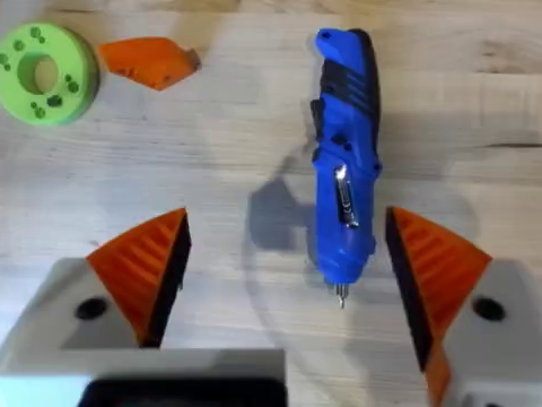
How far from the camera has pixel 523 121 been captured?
33.8cm

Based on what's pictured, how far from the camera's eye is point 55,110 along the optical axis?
1.196ft

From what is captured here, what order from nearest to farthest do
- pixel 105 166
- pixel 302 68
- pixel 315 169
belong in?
pixel 315 169 < pixel 302 68 < pixel 105 166

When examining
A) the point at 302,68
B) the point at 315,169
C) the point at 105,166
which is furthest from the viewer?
the point at 105,166

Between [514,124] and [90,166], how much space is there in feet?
1.23

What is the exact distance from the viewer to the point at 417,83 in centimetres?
34.5

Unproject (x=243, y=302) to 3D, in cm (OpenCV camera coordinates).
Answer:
(-2.5, 9.1, 38.3)

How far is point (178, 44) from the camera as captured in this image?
0.37 metres

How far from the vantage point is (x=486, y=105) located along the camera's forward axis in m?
0.34

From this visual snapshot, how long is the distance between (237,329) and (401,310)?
149 millimetres

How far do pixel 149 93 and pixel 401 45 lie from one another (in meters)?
0.22

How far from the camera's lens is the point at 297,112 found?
14.15 inches

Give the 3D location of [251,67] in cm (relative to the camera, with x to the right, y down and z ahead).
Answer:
(-1.7, -11.9, 36.0)

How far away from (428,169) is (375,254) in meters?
0.09

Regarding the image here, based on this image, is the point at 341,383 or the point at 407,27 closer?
the point at 407,27

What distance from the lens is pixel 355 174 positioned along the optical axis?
1.047 feet

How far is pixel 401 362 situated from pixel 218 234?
20.1 centimetres

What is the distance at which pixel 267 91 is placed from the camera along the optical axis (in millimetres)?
361

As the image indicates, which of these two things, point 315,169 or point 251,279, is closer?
point 315,169

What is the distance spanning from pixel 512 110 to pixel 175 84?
28.9 centimetres

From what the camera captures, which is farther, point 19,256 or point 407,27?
point 19,256

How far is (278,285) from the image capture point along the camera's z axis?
1.238ft

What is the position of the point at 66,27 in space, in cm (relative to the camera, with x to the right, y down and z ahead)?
(-18.6, -16.0, 37.6)
